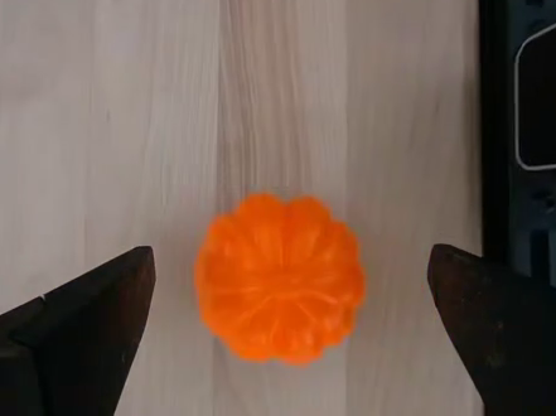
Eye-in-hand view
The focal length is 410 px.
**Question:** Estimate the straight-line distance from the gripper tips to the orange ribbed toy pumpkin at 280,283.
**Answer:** 0.5 centimetres.

